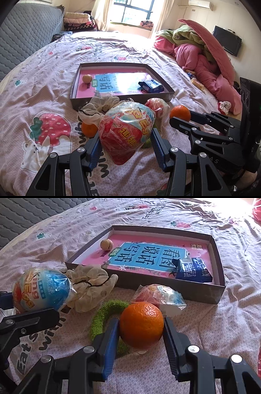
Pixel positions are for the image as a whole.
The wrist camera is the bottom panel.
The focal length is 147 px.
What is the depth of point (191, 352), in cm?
7.5
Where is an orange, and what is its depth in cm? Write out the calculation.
Position in the image: (141, 325)
Edge pixels: (119, 329), (164, 326)
Size in pixels = sqrt((164 - 119)^2 + (329 - 326)^2) = 45 px
True size: about 3.4 cm
Distance = focal length * true size / size in pixels = 147 * 3.4 / 45 = 11.1 cm
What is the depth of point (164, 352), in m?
0.172
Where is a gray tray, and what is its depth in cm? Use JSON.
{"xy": [218, 260], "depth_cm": 27.1}
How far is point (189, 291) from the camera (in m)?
0.221
